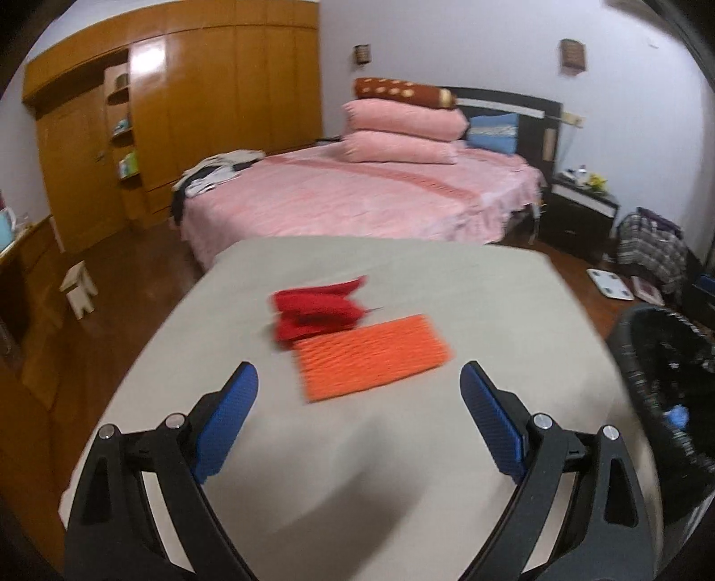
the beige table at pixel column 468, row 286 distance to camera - 13.7 inches
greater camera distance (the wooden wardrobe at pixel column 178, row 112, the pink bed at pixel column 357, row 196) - the wooden wardrobe
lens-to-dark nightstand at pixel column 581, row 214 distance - 49.6 inches
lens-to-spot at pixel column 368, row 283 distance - 14.1 inches
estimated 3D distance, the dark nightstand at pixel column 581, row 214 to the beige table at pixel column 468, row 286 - 64.1 inches
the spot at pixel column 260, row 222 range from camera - 26.2 inches
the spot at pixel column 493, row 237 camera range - 39.6 inches
